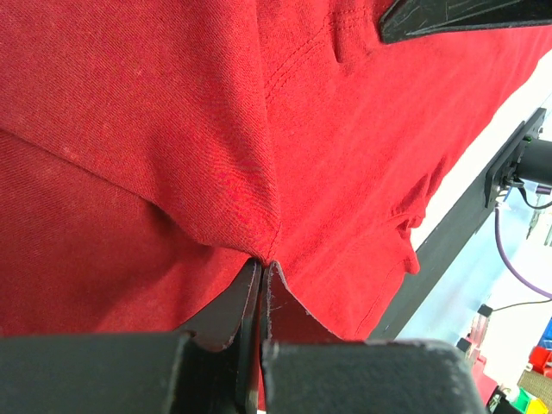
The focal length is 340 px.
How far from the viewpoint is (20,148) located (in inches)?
3.97

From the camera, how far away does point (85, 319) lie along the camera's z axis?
13.6 centimetres

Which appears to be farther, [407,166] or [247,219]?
[407,166]

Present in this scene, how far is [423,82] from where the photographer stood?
25.8 cm

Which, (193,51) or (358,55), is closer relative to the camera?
(193,51)

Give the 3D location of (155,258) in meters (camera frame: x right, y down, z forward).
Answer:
(-0.055, 0.021, 0.148)

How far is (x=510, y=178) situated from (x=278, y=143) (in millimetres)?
490

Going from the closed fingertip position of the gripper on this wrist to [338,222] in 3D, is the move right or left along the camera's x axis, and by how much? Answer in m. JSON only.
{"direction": "right", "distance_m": 0.049}

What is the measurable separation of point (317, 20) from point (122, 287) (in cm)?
15.1

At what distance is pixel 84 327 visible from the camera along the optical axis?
137 millimetres

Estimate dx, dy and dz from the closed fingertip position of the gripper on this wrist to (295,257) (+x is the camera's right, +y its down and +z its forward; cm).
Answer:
(1.7, 0.7, 7.3)

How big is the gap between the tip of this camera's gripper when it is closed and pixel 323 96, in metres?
0.10

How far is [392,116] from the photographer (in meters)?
0.24

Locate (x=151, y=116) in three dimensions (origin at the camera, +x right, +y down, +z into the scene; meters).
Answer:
(-0.047, -0.034, 0.120)

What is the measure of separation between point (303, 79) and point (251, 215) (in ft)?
0.27

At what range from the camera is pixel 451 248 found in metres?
0.47

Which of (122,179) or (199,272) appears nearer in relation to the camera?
(122,179)

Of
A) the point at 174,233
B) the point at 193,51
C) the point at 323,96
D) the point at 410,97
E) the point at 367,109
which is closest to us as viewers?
the point at 193,51

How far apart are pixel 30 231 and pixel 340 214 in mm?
180

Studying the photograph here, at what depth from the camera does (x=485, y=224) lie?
1.852 feet

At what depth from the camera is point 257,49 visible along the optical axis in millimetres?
131

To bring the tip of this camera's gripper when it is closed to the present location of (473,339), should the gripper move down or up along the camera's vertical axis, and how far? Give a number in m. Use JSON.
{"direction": "down", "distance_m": 0.315}

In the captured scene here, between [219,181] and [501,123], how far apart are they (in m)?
0.45

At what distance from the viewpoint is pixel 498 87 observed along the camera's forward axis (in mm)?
372

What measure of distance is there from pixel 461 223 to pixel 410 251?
0.17m

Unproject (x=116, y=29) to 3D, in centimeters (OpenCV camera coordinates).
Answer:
(-5.3, -5.7, 10.6)

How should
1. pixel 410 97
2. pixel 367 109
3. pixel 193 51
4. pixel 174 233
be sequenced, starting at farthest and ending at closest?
pixel 410 97 > pixel 367 109 > pixel 174 233 > pixel 193 51
